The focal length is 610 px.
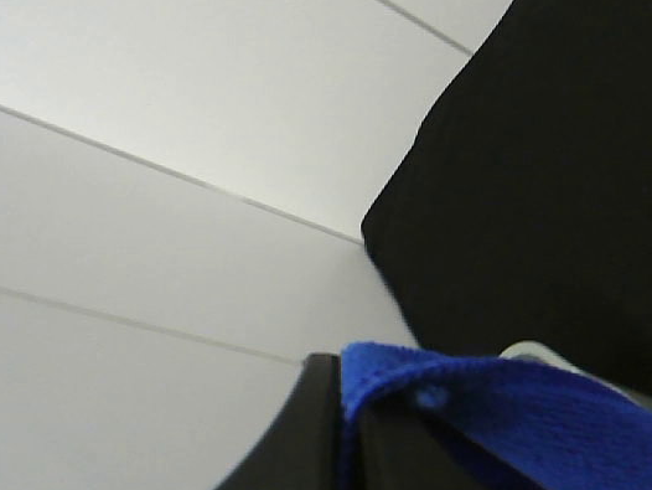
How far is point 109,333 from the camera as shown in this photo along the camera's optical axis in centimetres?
64.0

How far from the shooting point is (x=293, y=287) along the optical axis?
948 mm

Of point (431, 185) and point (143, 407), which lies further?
point (431, 185)

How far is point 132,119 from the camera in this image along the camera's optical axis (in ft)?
3.231

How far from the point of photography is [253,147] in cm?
106.3

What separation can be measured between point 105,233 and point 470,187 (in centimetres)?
57.4

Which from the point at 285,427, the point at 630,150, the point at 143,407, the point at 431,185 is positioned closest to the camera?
the point at 285,427

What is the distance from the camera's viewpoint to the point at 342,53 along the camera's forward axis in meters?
1.014

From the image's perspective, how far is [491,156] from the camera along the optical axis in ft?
3.263

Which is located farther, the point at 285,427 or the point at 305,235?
the point at 305,235

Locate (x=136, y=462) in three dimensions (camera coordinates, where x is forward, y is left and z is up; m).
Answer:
(0.521, 0.157, -0.181)

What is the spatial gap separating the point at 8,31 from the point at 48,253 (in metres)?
0.377

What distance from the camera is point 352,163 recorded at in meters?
1.144

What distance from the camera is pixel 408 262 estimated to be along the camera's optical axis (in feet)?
3.683

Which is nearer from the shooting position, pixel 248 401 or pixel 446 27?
pixel 248 401

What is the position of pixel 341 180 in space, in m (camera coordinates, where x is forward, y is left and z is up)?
(1.160, -0.030, 0.123)

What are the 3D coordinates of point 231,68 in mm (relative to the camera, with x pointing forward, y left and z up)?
(978, 151, 281)

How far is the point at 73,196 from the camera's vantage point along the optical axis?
834 millimetres

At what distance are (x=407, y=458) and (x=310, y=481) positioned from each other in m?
0.014

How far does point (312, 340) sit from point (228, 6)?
513 mm

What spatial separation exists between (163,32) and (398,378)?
3.039 ft

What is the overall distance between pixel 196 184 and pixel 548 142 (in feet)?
1.915

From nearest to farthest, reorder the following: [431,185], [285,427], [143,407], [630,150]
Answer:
[285,427], [143,407], [630,150], [431,185]
